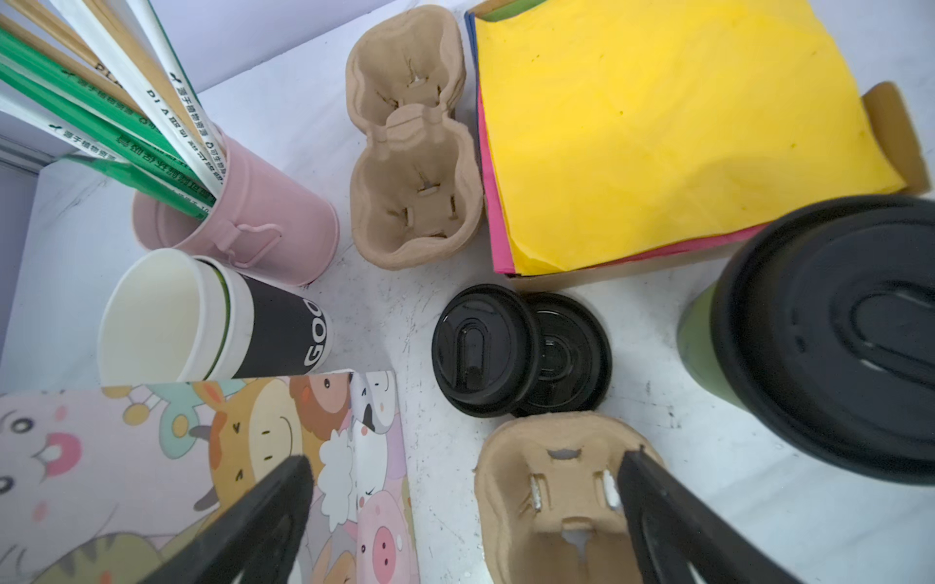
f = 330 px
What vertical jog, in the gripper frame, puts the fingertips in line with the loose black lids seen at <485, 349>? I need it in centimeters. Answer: For the arm to point straight at the loose black lids seen at <485, 349>, its up/down shift in the gripper frame is 5.0cm down.
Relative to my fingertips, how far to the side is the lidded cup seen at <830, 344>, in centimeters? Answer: 11.7cm to the right to line up with the lidded cup seen at <830, 344>.
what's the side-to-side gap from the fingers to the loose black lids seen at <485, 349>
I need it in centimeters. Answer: 1.4cm to the right, more or less.
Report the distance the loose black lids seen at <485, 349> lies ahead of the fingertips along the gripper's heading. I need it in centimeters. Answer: About 12.2cm.
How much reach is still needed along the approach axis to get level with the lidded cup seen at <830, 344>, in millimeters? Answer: Approximately 24mm.
